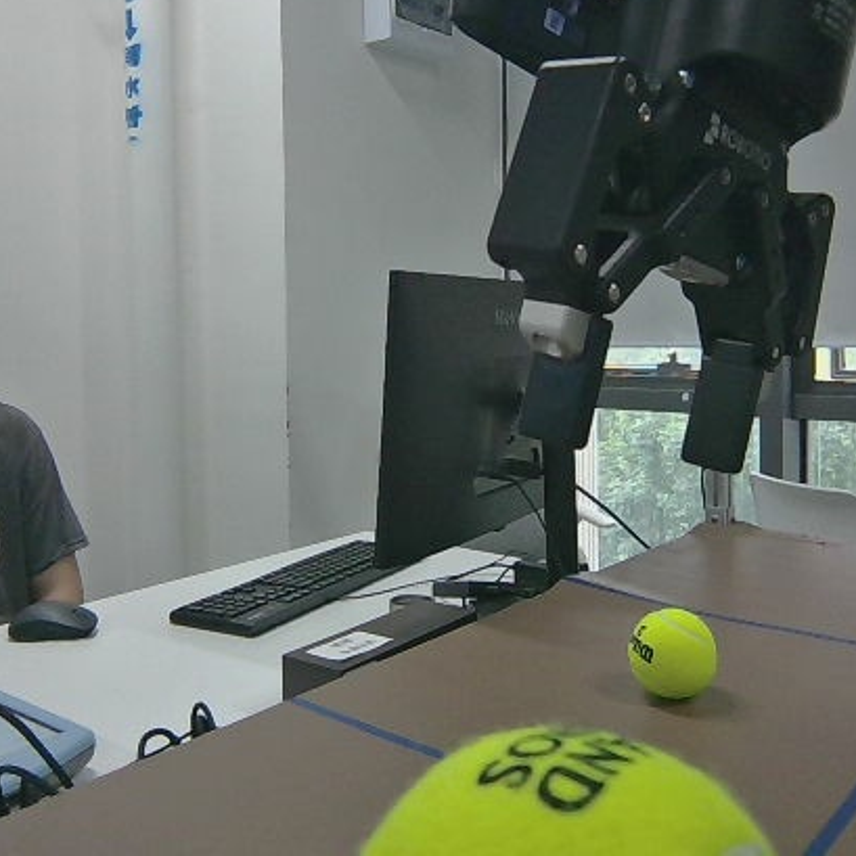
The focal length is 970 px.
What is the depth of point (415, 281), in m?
1.041
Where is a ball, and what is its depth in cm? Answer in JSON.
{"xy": [672, 645], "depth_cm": 74.4}
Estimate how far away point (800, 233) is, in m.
0.351
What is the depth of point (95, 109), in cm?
257.2
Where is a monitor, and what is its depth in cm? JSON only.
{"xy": [457, 474], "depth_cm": 113.9}
